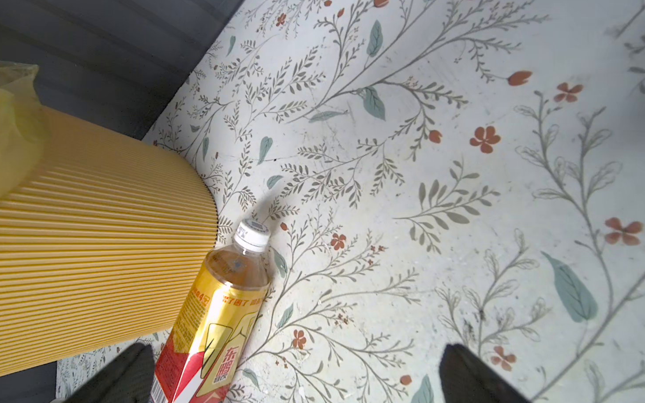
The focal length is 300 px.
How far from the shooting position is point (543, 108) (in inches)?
7.37

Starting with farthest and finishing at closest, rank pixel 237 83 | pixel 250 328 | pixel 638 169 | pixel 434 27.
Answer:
pixel 237 83
pixel 250 328
pixel 434 27
pixel 638 169

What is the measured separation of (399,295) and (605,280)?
0.108m

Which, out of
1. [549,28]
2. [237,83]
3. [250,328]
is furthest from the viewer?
[237,83]

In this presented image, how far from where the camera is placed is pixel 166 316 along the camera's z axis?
350 millimetres

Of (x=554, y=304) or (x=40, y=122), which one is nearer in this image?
(x=554, y=304)

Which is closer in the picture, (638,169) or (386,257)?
(638,169)

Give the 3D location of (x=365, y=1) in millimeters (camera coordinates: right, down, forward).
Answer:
(38, -172, 270)

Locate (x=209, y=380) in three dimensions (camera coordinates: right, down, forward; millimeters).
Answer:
(-101, 148, 260)

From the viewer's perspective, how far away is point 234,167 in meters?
0.349

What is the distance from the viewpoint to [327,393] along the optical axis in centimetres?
24.5

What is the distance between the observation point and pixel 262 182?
1.049 feet

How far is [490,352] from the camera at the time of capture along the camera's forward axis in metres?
0.188

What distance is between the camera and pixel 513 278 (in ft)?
0.611

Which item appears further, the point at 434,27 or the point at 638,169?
the point at 434,27

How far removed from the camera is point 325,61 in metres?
0.288

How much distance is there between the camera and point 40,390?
0.633 metres

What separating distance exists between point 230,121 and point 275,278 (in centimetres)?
19.5

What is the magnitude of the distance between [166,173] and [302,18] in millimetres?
223

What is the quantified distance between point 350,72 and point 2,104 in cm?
26.7

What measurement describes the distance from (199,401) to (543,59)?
0.356 metres

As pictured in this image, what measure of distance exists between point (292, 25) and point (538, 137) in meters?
0.257

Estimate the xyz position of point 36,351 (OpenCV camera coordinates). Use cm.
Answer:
(-25.7, 12.6, 24.8)
